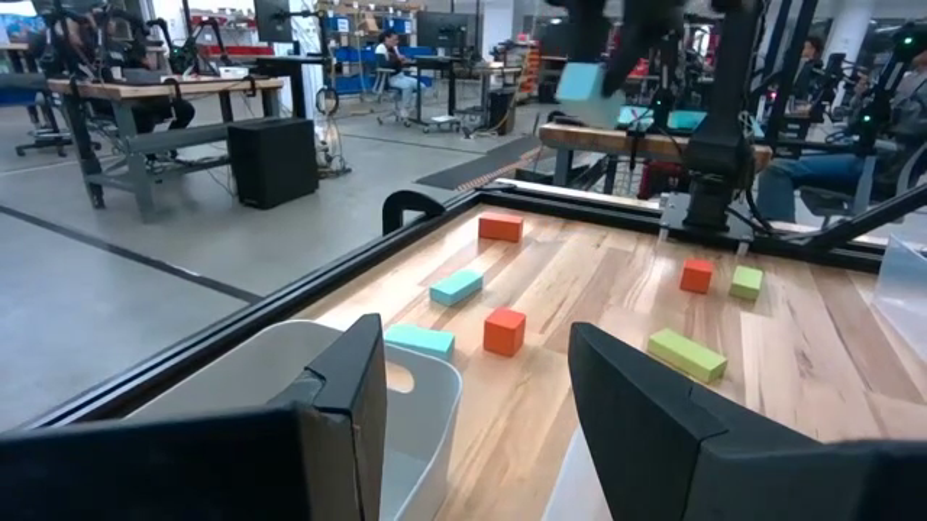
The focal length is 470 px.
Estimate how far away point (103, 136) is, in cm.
345.9
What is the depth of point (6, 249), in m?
2.56
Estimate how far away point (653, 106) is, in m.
1.64
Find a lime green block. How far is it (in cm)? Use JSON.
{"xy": [690, 356], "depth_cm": 40.3}
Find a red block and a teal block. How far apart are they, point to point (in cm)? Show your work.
Red block: pixel (503, 327), depth ≈ 41.4 cm
Teal block: pixel (461, 284), depth ≈ 51.2 cm
Difference in the image plane ≈ 5.1 cm
Depth difference = 51.2 − 41.4 = 9.8 cm
Straight-line distance = √(difference in the image plane² + depth difference²) = √(5.1² + 9.8²) = 11.0 cm
